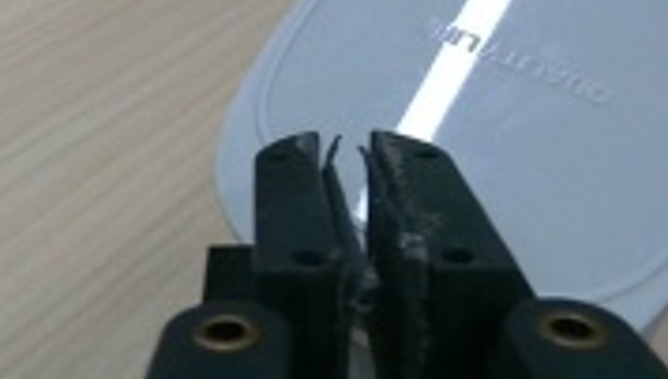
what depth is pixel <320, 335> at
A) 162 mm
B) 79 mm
B) 79 mm
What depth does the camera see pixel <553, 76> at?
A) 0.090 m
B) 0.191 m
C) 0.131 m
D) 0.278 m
C) 0.131 m
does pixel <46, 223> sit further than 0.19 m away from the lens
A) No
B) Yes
B) Yes
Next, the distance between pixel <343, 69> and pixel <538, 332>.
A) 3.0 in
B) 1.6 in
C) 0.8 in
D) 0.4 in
A) 3.0 in
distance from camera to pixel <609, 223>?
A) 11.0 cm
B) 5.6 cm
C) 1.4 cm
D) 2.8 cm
A) 11.0 cm
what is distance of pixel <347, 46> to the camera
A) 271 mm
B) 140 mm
B) 140 mm
